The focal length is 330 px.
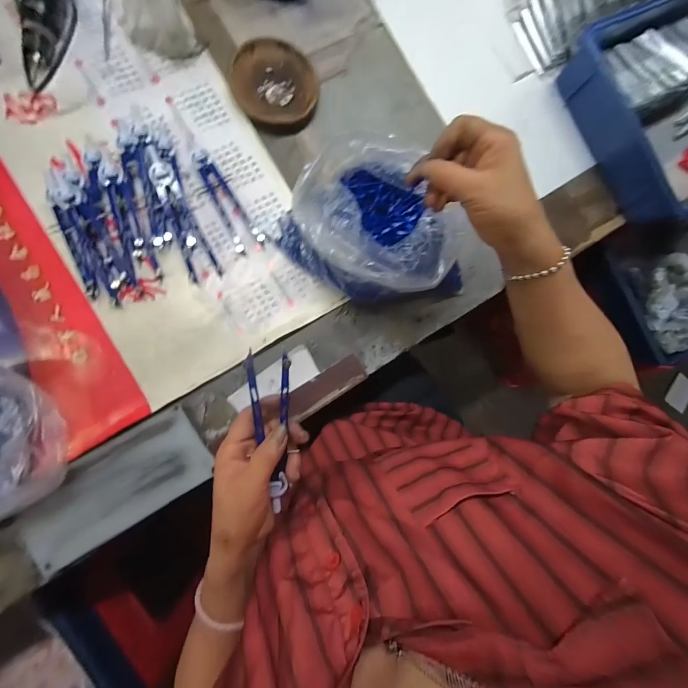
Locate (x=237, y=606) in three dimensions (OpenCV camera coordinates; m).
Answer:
(-0.098, 0.239, 0.301)

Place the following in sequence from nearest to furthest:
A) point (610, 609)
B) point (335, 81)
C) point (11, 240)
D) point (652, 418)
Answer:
point (610, 609), point (652, 418), point (11, 240), point (335, 81)

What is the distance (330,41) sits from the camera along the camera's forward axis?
17.87 inches

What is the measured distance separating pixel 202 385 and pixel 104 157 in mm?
291

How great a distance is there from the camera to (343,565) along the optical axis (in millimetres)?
255

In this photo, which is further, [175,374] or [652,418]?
[175,374]

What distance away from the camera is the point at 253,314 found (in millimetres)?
408

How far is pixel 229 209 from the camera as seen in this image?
41.4 cm

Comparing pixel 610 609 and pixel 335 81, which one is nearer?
pixel 610 609

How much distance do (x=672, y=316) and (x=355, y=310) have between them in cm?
59.2

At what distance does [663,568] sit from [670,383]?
1.58 metres

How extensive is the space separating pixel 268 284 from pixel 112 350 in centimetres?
19.6

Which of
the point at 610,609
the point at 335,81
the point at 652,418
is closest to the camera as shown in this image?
the point at 610,609

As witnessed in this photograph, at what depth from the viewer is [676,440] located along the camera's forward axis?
22.9cm

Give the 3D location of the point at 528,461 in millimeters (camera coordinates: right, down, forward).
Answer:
(148, 94, 263)

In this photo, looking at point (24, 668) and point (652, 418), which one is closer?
point (652, 418)

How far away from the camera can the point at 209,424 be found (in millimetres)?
393

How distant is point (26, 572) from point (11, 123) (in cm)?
50.6

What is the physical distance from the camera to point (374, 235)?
1.338ft

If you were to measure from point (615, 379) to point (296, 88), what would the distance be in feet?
1.68

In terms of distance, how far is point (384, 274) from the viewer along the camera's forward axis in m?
0.35

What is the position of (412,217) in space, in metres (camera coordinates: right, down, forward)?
(0.086, -0.159, 0.412)

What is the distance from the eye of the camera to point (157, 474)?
369 mm
